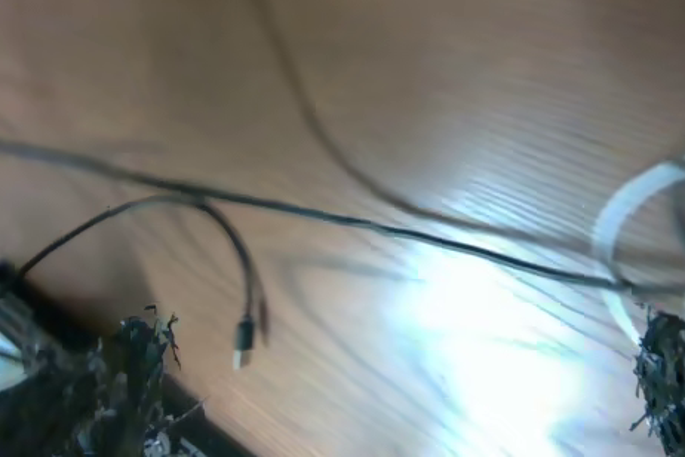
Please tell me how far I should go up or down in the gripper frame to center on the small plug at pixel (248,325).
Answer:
Down by 15.9 centimetres.
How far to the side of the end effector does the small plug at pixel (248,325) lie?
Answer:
Left by 10.2 centimetres.
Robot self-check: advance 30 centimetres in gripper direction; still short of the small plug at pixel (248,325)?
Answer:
No.
